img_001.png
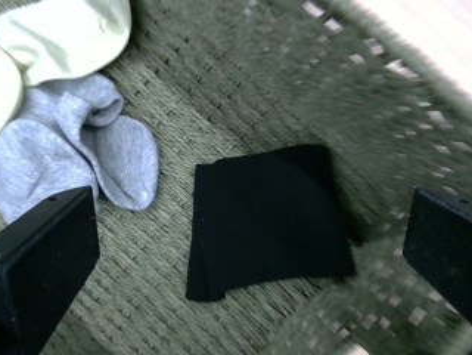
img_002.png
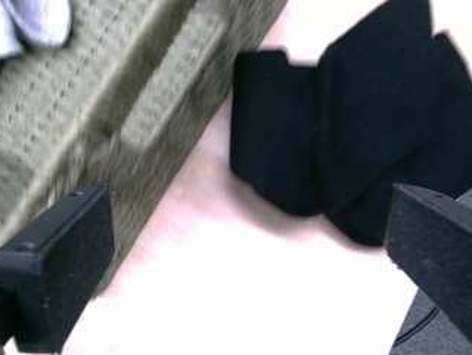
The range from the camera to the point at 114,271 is 0.206 m.
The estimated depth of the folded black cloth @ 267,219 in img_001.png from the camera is 0.201 m.
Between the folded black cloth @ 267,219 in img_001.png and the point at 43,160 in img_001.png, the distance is 0.144 m.
